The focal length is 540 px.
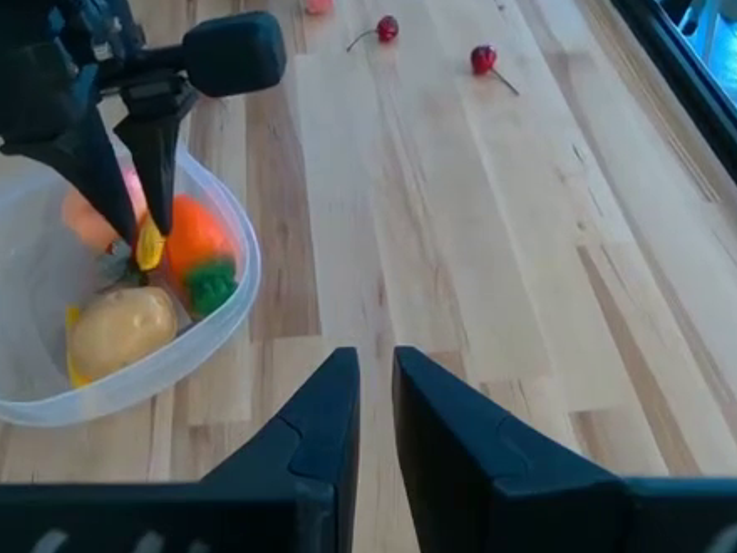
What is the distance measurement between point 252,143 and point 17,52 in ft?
0.766

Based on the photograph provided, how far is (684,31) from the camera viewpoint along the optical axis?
0.545 meters

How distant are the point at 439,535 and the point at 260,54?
0.219m

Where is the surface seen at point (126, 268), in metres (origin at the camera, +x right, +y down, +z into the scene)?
(-0.153, -0.005, 0.331)

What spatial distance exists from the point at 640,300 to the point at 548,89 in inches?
8.36

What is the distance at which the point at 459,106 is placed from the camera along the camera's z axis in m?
0.459

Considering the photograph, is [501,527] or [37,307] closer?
[501,527]

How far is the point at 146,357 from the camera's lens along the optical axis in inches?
10.66

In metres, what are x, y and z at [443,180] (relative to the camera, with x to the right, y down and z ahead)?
(0.055, -0.072, 0.410)

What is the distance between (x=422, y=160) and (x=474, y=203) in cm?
5.5

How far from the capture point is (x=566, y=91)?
18.92 inches

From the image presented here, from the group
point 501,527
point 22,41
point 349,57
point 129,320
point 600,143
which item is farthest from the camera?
point 349,57

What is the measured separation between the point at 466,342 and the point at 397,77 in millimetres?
257

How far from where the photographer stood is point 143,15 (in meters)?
0.506

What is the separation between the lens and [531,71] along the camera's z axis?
493 mm

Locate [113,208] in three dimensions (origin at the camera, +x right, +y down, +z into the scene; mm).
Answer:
(-130, -35, 266)

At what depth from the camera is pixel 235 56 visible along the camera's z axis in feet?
0.785

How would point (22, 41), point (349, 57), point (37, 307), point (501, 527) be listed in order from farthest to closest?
point (349, 57)
point (37, 307)
point (22, 41)
point (501, 527)

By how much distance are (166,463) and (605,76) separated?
47.3 centimetres

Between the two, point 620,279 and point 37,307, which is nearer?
point 37,307

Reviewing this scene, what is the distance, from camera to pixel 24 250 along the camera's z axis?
33.9 centimetres

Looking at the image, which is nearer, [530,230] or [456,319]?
[456,319]

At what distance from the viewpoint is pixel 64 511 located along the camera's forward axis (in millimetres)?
34
